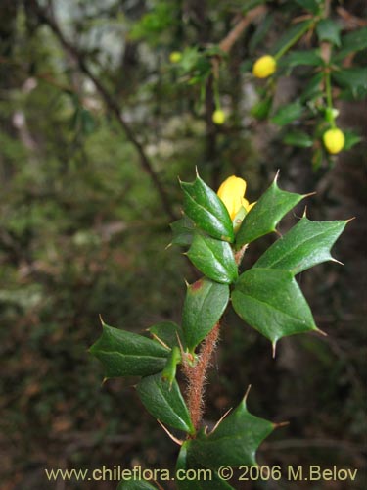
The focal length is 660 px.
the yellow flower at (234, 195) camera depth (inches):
6
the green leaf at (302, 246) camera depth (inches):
5
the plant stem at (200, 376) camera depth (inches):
5
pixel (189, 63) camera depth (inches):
9
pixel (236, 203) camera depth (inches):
6
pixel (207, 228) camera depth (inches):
6
